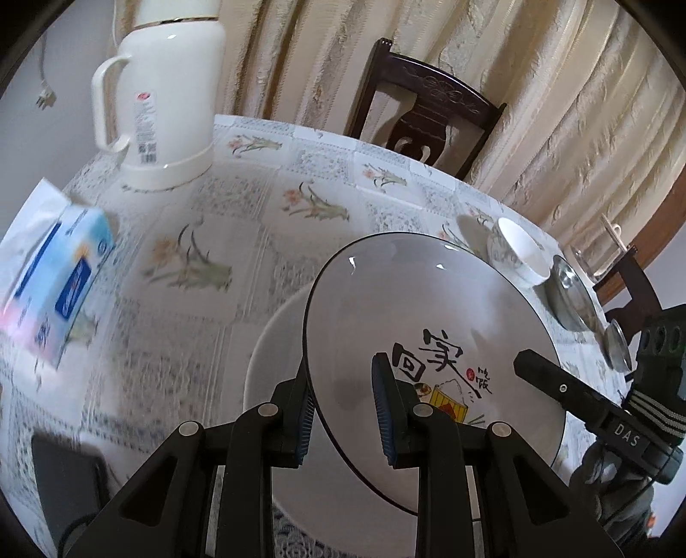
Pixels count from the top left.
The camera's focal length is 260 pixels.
<question>Identify the one closer to the camera: the spot at column 377, row 363 or the spot at column 273, row 90.</question>
<answer>spot at column 377, row 363</answer>
<question>What distance is the spot at column 169, row 310 from the camera at, in cm? A rough figure will do. Digits only.</question>
<answer>16</answer>
<question>is the spot at column 410, row 254 closer than 30 cm to the camera</question>
<answer>yes</answer>
<question>How far back from the lens is the spot at column 483, row 137, in cm? A rough figure will do. Digits only.</question>
<answer>58</answer>
<question>Find the depth of the spot at column 473, row 275. Give it in cm. A rough figure will do. Digits only.</question>
<answer>18</answer>
<question>How far off is the spot at column 552, row 301 from whoever took this picture, in cm? A rough figure will do. Digits only.</question>
<answer>34</answer>
